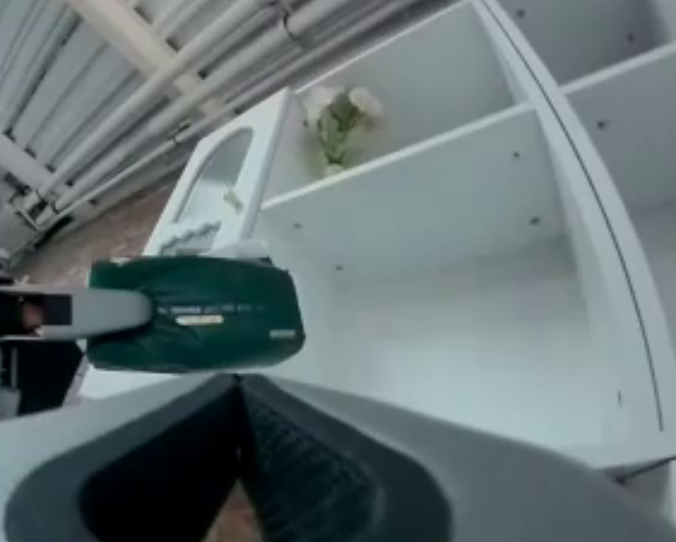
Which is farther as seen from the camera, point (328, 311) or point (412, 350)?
point (328, 311)

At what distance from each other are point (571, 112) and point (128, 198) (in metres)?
2.553

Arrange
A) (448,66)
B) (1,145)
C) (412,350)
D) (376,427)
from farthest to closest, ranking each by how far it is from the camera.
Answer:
(1,145)
(448,66)
(412,350)
(376,427)

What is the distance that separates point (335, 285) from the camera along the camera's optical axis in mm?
700

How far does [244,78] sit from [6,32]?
1.917 m

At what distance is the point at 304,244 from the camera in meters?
0.617

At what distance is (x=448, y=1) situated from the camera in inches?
43.79

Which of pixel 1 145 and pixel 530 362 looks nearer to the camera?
pixel 530 362

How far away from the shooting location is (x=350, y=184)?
0.492 meters

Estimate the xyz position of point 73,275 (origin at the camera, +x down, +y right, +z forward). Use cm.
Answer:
(10.4, -169.7, 199.0)

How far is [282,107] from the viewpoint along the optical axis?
68.1cm

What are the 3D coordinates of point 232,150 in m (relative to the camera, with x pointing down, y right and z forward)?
(-0.259, -0.225, 0.736)

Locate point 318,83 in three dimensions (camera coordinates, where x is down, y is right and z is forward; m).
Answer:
(-0.394, -0.027, 0.708)

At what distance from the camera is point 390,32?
3.994 ft

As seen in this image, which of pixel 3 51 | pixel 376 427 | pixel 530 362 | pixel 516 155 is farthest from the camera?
pixel 3 51

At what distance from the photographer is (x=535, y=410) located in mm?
449

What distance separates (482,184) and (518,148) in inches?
2.71

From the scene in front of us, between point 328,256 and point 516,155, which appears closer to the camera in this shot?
point 516,155

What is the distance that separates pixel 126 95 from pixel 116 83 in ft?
0.358

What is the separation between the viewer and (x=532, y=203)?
48.4 cm

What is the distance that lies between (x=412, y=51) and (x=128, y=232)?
1814 millimetres

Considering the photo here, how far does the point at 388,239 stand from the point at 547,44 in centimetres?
47.4

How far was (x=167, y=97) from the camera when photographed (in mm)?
1533
